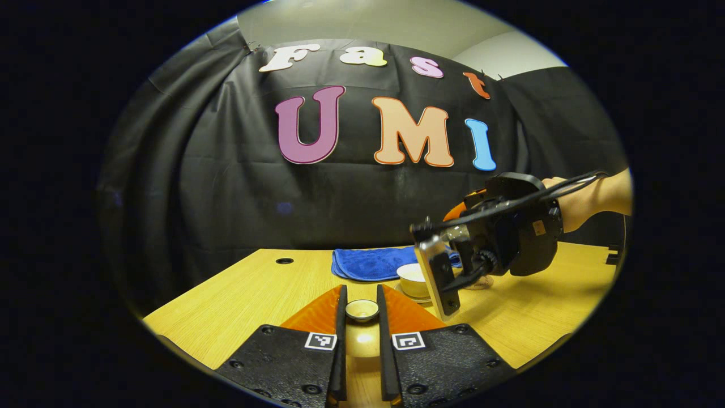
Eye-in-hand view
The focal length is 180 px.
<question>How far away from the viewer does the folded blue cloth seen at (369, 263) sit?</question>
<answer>39.9 cm</answer>
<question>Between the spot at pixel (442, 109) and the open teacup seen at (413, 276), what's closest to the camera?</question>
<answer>the open teacup seen at (413, 276)</answer>
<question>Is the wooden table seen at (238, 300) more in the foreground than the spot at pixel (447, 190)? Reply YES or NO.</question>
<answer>YES</answer>
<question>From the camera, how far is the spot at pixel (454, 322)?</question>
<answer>18.0 cm</answer>
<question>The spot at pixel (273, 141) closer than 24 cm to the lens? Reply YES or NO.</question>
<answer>NO</answer>
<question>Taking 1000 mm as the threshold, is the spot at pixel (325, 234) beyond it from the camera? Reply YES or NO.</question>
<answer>NO</answer>
